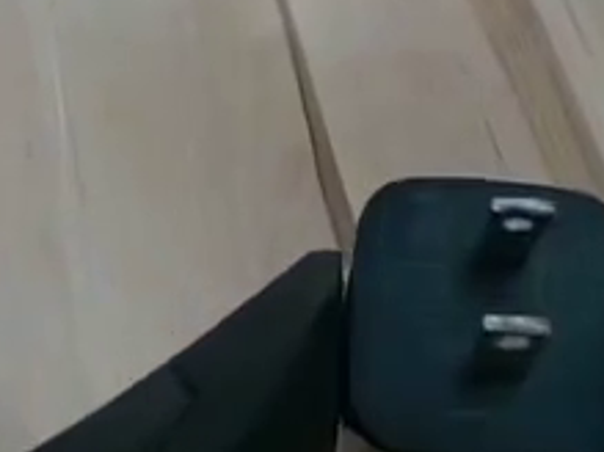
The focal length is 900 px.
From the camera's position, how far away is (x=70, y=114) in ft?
0.488

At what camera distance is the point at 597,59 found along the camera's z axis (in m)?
0.152

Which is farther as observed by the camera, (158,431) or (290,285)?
(290,285)

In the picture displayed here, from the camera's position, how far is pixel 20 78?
0.496ft

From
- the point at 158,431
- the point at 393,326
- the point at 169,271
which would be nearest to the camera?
the point at 158,431

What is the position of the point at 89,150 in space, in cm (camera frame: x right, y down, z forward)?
(-3.3, -1.2, 14.6)

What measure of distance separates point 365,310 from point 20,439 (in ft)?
0.195

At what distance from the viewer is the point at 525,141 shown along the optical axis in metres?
0.146

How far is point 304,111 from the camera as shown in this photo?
149mm

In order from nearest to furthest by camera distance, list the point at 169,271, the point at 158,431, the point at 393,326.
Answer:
the point at 158,431
the point at 393,326
the point at 169,271

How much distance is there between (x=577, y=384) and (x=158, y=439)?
0.154 feet

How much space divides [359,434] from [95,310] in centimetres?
5.7

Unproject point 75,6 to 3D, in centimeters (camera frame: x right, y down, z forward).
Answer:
(-3.9, -3.8, 15.7)

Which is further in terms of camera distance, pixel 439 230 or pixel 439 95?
pixel 439 95

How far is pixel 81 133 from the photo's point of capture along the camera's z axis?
14.7 cm

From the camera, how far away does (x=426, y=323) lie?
3.74 inches

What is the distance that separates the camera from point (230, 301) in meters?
0.137

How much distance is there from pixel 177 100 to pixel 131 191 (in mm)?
17

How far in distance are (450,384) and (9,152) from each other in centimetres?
8.6

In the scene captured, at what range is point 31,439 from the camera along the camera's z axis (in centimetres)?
13.0

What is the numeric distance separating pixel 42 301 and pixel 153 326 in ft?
0.055

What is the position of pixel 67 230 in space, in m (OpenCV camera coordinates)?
(-0.035, 0.000, 0.141)

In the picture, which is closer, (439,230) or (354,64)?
(439,230)
